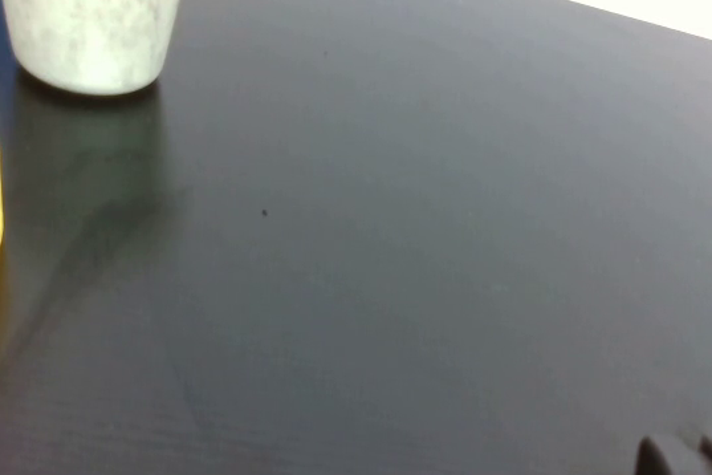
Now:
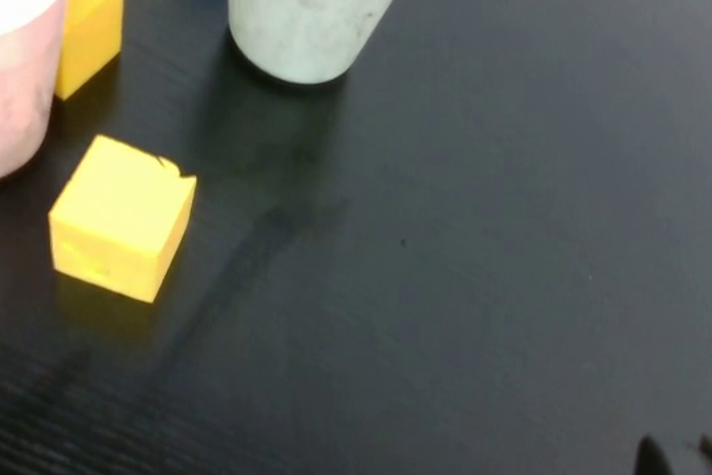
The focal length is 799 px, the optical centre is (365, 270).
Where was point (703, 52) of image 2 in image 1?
[503, 35]
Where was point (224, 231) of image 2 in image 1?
[51, 232]
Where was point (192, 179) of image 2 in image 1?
out of view
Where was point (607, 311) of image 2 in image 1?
[500, 242]
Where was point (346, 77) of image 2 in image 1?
[159, 85]
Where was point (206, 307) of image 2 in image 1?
[44, 307]
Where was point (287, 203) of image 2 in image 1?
[121, 197]
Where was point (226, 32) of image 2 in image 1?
[11, 61]
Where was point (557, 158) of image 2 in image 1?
[400, 126]
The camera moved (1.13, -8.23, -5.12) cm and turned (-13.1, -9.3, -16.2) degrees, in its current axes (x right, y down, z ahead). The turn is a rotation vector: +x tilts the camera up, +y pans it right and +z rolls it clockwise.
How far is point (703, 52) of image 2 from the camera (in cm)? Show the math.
Match in image 1: (503, 35)
Lens distortion: small
Without the rotation = (503, 35) rotated by (13.1, 9.3, 16.2) degrees = (760, -121)
Shift in y = -121 - 52 = -173 px
Pixels from centre = -121 - 270 = -391 px
Depth = (focal length * move down - pixels from centre * move ahead) / shift = (799 * (-8.23) - (-391) * (-5.12)) / (-173) = (-6575.77 - 2001.92) / (-173) = -8577.69 / (-173) = 49.6 cm
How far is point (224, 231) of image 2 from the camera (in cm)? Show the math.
Match in image 1: (51, 232)
Lens distortion: small
Without the rotation = (51, 232) rotated by (13.1, 9.3, 16.2) degrees = (229, -18)
Shift in y = -18 - 231 = -249 px
Pixels from centre = -18 - 270 = -288 px
Depth = (focal length * move down - pixels from centre * move ahead) / shift = (799 * (-8.23) - (-288) * (-5.12)) / (-249) = (-6575.77 - 1474.56) / (-249) = -8050.33 / (-249) = 32.3 cm
